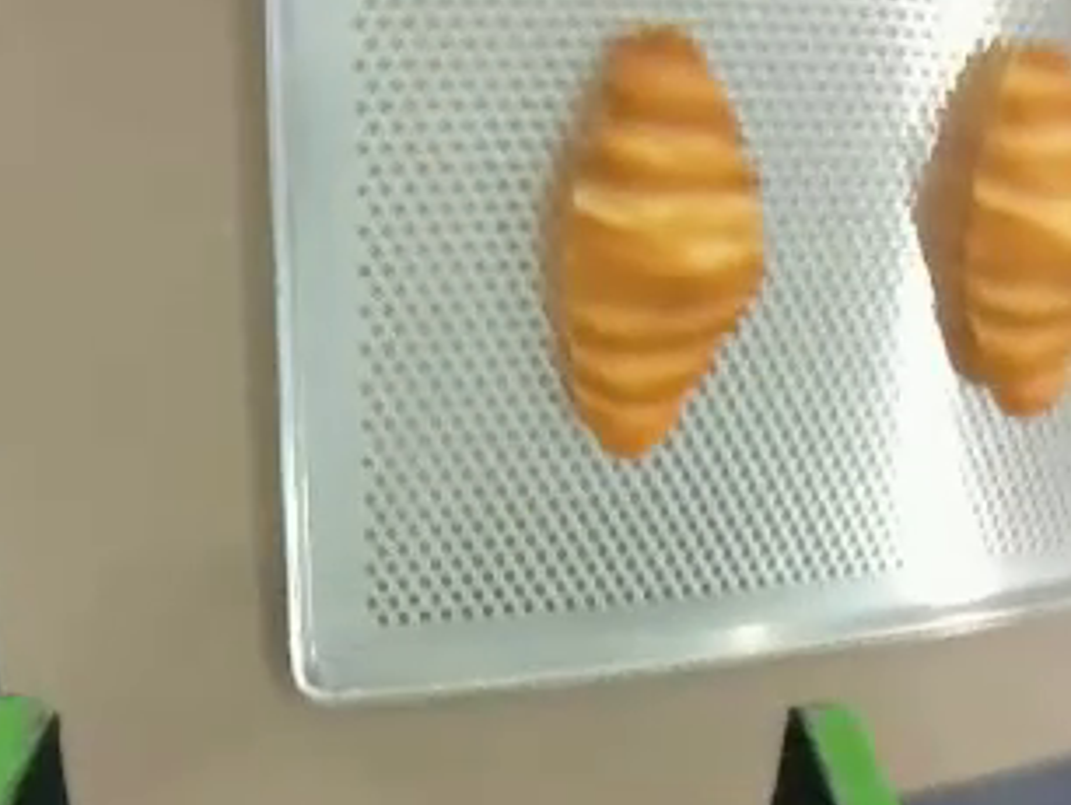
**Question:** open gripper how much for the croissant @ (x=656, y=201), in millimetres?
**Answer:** 69

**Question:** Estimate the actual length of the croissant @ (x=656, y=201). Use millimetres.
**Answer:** 141

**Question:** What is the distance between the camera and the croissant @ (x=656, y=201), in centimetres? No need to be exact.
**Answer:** 40

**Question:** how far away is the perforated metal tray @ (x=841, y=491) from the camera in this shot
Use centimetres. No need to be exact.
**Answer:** 49

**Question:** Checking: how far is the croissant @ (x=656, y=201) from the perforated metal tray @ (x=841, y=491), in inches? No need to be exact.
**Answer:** 7

